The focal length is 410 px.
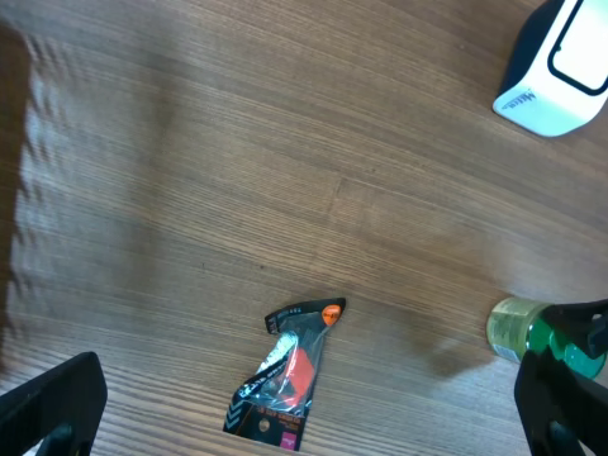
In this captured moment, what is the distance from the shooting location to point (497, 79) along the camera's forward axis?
438 mm

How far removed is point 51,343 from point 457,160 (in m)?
0.412

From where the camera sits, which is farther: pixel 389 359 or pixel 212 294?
pixel 389 359

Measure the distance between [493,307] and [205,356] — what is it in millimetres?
295

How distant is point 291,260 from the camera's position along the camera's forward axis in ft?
1.256

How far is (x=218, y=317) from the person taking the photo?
0.367 metres

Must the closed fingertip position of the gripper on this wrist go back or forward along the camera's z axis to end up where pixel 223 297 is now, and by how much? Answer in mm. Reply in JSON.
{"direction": "forward", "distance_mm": 273}

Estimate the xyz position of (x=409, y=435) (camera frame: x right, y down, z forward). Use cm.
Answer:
(10.5, 20.6, 40.3)

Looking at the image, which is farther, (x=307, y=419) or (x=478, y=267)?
(x=478, y=267)

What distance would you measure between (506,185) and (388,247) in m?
0.153

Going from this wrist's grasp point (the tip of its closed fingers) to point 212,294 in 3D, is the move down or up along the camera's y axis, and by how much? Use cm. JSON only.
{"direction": "down", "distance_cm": 2.5}

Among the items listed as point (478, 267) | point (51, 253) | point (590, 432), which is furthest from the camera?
point (478, 267)

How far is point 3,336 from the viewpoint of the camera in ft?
1.082

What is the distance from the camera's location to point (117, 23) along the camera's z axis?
357 mm

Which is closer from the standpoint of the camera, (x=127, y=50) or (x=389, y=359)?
(x=127, y=50)

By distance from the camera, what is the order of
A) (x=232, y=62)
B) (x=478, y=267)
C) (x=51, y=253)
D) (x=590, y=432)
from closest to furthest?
(x=590, y=432) → (x=51, y=253) → (x=232, y=62) → (x=478, y=267)

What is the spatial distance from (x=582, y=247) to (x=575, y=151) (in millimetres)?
110

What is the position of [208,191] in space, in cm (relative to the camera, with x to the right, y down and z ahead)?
(-8.5, -3.2, 36.9)

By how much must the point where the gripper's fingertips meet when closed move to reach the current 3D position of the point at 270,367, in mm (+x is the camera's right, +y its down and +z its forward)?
(-30, 87, 261)

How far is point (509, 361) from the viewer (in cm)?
43.1

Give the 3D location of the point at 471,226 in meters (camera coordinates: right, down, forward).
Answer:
(0.176, -0.002, 0.425)

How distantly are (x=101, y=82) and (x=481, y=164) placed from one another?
374 millimetres

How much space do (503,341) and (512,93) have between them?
24.4 centimetres

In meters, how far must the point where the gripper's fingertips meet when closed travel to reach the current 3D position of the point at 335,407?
0.324

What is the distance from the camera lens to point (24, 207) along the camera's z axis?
336 mm

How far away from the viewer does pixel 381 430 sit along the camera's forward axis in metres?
0.397

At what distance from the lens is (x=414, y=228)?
41.1 cm
